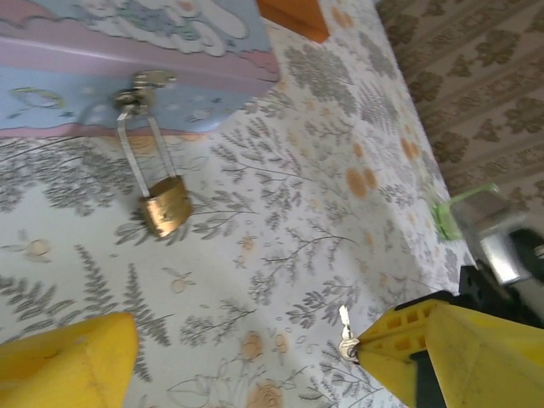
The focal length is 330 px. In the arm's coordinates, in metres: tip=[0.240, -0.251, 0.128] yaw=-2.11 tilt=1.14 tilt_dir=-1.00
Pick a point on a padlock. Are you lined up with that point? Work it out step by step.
Padlock: at (165, 204)
Where the gripper would land if lowered vertically: (125, 351)
Gap right in the image ≈ -0.002 m
Gap up in the image ≈ 0.075 m
Image right, in the arm's axes = (cos(yaw), sin(yaw)) = (cos(-2.11), sin(-2.11)) = (-0.513, -0.858)
Image up, in the arm's axes = (-sin(yaw), cos(yaw)) = (0.858, -0.513)
Move = gap right × image right + gap up × image up = -0.002 × (-0.513, -0.858) + 0.075 × (0.858, -0.513) = (0.065, -0.037) m
Goal = tip + move = (0.240, -0.251) + (0.065, -0.037) = (0.305, -0.288) m
Length of the move = √(0.065² + (-0.037)²) = 0.075 m
Lined up (within 0.02 m)? 0.075 ≥ 0.02, so no
